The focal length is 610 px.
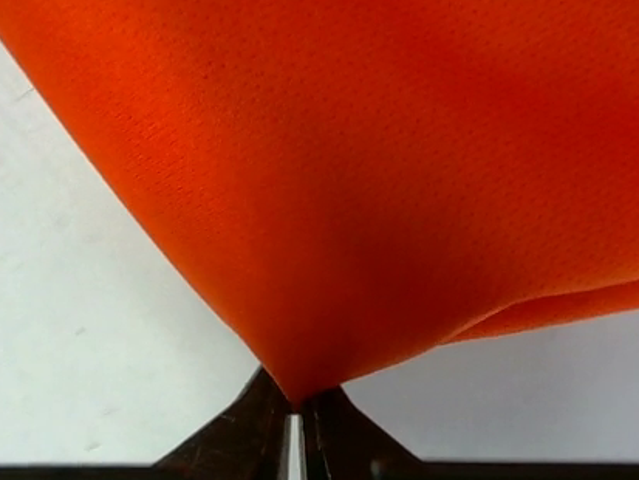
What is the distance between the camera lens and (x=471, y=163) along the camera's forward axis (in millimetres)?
116

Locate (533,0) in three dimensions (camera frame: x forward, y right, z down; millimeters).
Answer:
(110, 37, -41)

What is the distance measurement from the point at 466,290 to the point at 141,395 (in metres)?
0.095

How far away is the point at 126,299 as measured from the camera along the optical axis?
15.1 cm

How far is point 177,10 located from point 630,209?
0.092 metres

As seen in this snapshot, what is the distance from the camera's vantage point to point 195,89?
0.113 meters

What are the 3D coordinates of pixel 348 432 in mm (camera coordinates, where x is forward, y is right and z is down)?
(91, 4, 29)

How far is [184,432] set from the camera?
0.170m

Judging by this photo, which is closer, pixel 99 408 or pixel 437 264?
pixel 437 264

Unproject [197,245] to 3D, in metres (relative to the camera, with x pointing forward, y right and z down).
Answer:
(0.124, -0.025, 0.001)

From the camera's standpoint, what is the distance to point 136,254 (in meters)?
0.145

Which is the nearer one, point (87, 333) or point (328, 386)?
point (328, 386)

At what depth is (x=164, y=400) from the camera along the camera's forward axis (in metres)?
0.165

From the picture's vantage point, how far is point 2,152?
13.6cm

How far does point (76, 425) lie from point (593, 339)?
14.2 centimetres

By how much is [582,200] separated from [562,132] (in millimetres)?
13

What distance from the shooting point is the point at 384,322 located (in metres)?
0.127

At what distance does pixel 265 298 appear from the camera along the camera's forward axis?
12.5 cm

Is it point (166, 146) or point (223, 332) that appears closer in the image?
point (166, 146)

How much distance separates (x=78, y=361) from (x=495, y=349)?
0.359ft

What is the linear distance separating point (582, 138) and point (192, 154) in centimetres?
7.3

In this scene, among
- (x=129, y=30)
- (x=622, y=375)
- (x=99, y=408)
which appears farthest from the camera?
(x=99, y=408)

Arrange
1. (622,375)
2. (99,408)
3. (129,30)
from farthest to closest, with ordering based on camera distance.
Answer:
1. (99,408)
2. (622,375)
3. (129,30)
